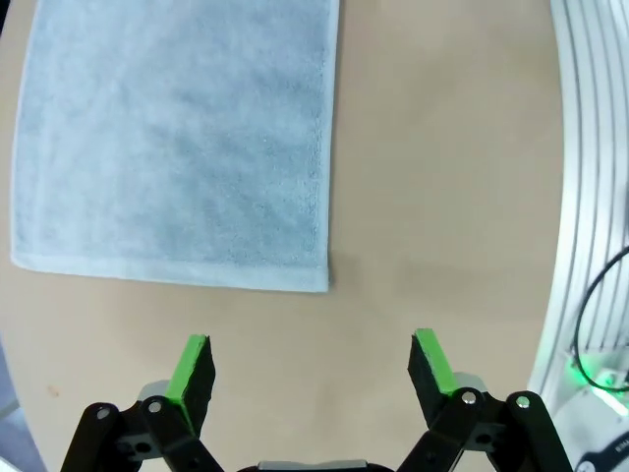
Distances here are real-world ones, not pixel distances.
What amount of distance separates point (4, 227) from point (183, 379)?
35.8 cm

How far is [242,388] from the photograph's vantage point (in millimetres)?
276

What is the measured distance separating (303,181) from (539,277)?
7.53 inches

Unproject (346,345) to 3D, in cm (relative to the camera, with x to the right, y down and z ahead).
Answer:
(2.4, 7.8, 25.9)

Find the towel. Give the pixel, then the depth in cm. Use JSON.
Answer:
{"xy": [178, 138], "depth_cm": 25.0}

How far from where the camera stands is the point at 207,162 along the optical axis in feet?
0.821

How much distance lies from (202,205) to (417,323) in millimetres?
180

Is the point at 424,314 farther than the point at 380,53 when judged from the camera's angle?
Yes

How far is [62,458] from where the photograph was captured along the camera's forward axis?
339 mm

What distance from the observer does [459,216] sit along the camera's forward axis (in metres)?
0.235

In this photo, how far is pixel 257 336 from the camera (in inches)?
10.49

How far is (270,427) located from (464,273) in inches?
8.01

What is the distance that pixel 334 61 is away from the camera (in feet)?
0.752

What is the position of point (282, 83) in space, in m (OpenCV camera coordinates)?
(-0.022, -0.112, 0.235)

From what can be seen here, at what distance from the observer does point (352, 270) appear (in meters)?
0.250

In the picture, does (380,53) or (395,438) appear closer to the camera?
(380,53)

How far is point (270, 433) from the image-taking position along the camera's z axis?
0.919 ft

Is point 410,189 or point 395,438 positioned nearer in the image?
point 410,189
